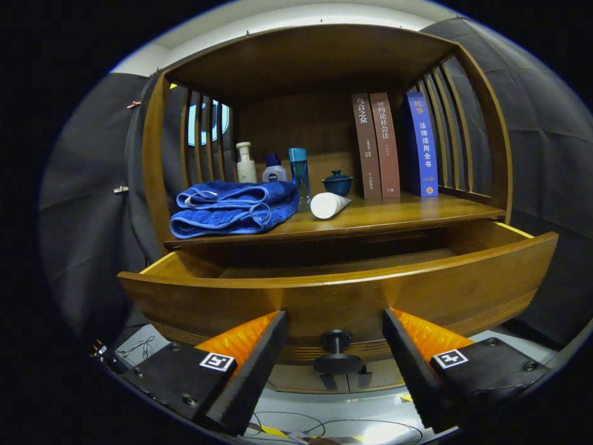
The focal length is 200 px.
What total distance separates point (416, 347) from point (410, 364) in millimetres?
11

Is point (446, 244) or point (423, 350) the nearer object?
point (423, 350)

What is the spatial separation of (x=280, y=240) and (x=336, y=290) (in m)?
0.123

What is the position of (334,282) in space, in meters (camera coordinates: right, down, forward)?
(0.023, 0.044, 0.124)

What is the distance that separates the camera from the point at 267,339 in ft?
0.313

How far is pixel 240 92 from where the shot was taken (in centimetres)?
42.9

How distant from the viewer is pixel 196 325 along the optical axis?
0.159 m

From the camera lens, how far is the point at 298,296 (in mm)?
129

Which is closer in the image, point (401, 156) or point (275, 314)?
point (275, 314)

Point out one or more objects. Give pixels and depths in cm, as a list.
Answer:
- white pump bottle [245, 163]: 44.3 cm
- countertop [417, 212]: 23.9 cm
- small capped bottle [274, 169]: 45.8 cm
- wooden drawer [460, 285]: 10.9 cm
- dark lidded cup [337, 182]: 42.6 cm
- folded blue towel [234, 208]: 26.1 cm

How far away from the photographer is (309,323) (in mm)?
134

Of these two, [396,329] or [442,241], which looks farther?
[442,241]

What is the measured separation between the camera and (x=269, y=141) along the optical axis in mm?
544

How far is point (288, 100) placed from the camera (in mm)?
498

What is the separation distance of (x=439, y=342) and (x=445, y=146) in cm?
44.0

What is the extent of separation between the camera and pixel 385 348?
0.124 meters

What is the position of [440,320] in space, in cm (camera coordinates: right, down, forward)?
(11.5, 9.5, 11.8)

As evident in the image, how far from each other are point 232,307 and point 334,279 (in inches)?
3.33
